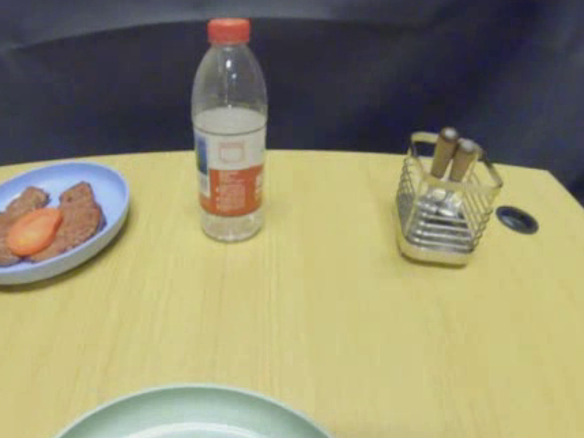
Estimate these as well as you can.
Nearer to camera: the spot at pixel column 174, row 154, or the spot at pixel column 366, row 267?
A: the spot at pixel column 174, row 154
B: the spot at pixel column 366, row 267
Answer: B
Nearer to camera: the spot at pixel column 357, row 415, or the spot at pixel column 364, row 327?
A: the spot at pixel column 364, row 327
B: the spot at pixel column 357, row 415
Answer: B
Nearer to camera: the spot at pixel column 426, row 204, or the spot at pixel column 332, row 395?
A: the spot at pixel column 332, row 395
B: the spot at pixel column 426, row 204
Answer: A
Compute the depth of the spot at pixel column 196, row 67 in camera coordinates.
A: 62.6 centimetres
B: 42.8 centimetres
Answer: A
Find the real distance, not the image one, between the spot at pixel column 364, row 327 and the spot at pixel column 357, row 415.
A: 9.3 centimetres
B: 17.4 centimetres
Answer: A
How far are the spot at pixel column 196, row 67 and the spot at pixel column 332, row 395 from each other?
A: 79.5 centimetres
B: 56.2 centimetres
Answer: B
